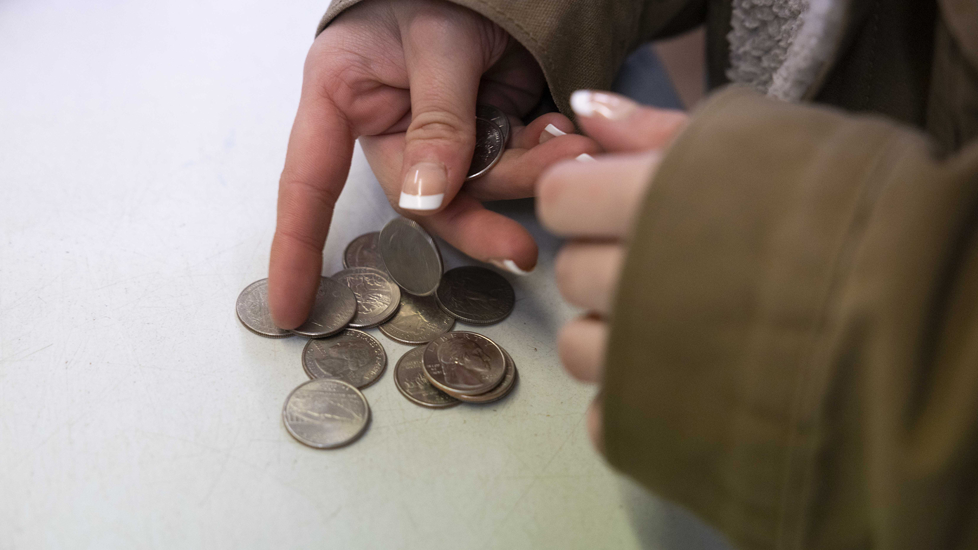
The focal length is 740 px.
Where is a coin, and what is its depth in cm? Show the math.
Location: (326, 413)
Edges: (281, 413), (369, 413)
Size in the image = 369 - 281 = 88 px
Actual size: about 2.4 cm
Distance = focal length * actual size / size in the image = 740 * 2.4 / 88 = 20.2 cm
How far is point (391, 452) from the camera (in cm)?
20.1
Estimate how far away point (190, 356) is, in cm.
22.0
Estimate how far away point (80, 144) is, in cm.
29.7
